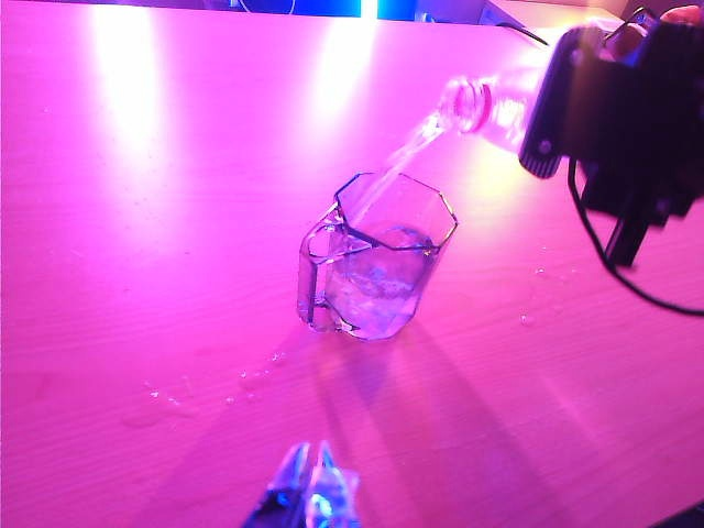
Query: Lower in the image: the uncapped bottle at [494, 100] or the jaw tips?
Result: In the image, the jaw tips appear lower than the uncapped bottle at [494, 100].
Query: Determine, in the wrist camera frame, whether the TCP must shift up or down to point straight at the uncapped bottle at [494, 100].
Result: In the wrist camera image, pointing straight at the uncapped bottle at [494, 100] requires the gripper to move up.
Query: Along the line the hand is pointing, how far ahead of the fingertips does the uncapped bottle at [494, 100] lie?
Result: For the fingertips to be even with the uncapped bottle at [494, 100], the arm must advance 261 millimetres.
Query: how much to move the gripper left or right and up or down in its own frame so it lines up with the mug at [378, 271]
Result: To line the gripper up with the mug at [378, 271] in its own frame, it should move 18 millimetres right and 74 millimetres down.
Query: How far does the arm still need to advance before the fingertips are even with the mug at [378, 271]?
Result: To be level with the mug at [378, 271], the gripper must still advance 205 millimetres.
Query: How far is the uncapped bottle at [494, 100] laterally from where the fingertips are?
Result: Lining my fingers up with the uncapped bottle at [494, 100] takes a sideways move of 90 millimetres right.
